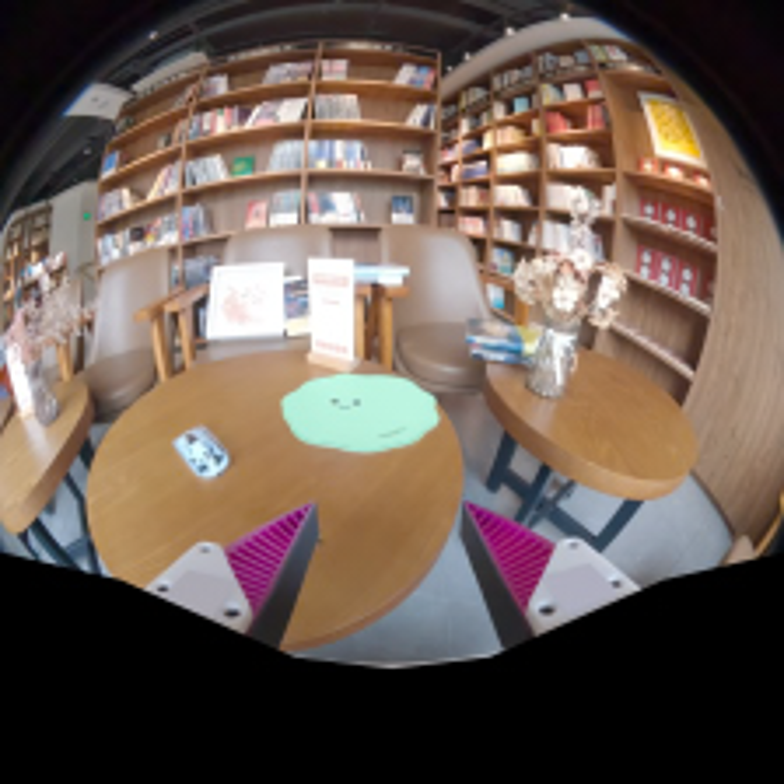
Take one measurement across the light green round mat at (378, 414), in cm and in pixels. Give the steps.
Physical span ~ 23.8 cm
Edge pixels: (285, 414), (435, 414)
Span in pixels = 435 - 285 = 150 px
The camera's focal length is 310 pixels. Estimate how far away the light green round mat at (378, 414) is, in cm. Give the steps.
Distance from the camera = focal length * physical span / span in pixels = 310 * 23.8 / 150 = 49.2 cm
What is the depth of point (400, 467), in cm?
38.4
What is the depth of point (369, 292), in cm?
86.4
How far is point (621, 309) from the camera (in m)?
1.644
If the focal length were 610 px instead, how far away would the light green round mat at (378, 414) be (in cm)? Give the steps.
Distance from the camera = focal length * physical span / span in pixels = 610 * 23.8 / 150 = 96.8 cm
